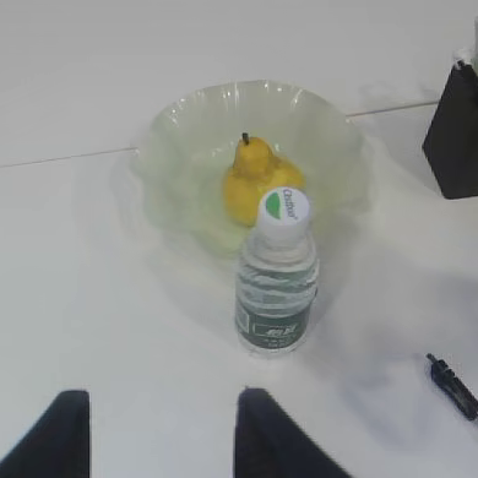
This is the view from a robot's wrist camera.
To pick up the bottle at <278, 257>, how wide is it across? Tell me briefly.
5.5cm
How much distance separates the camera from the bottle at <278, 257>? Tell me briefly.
39.2cm or so.
